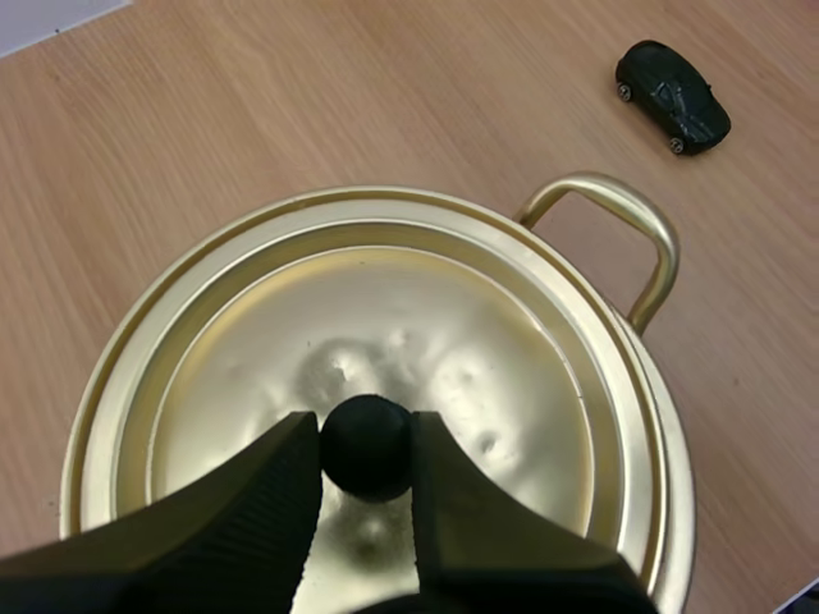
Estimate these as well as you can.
The estimated depth of the golden lid from the camera is 154 millimeters.
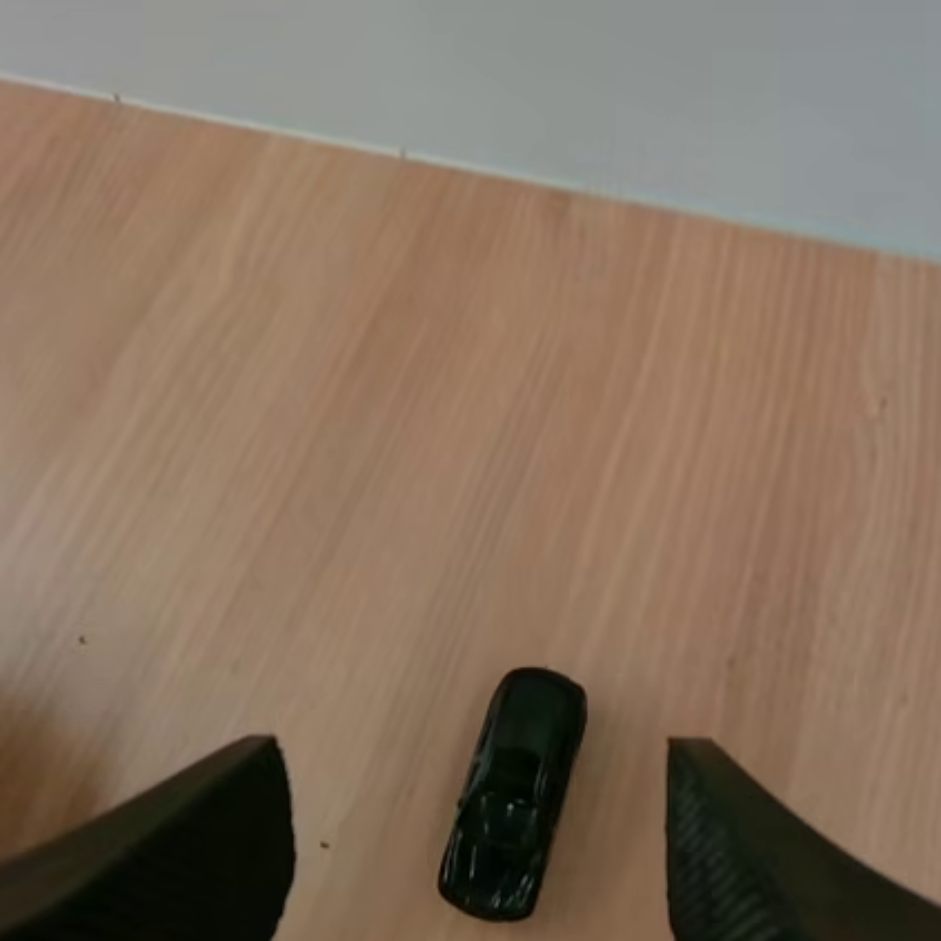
The estimated depth of the car from the camera is 230 millimeters.
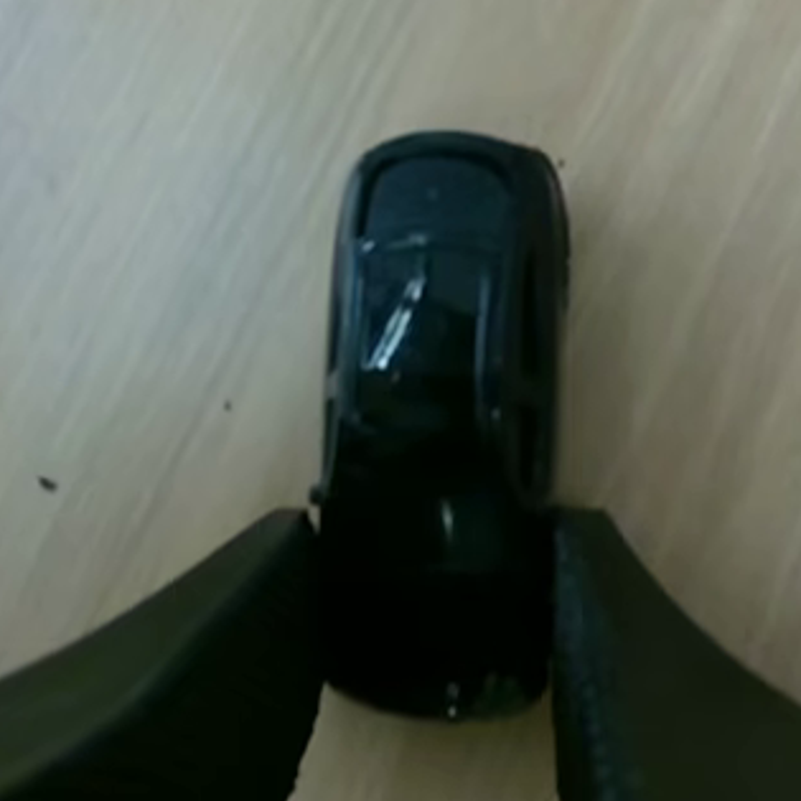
The estimated depth of the car from the camera is 110 millimeters.
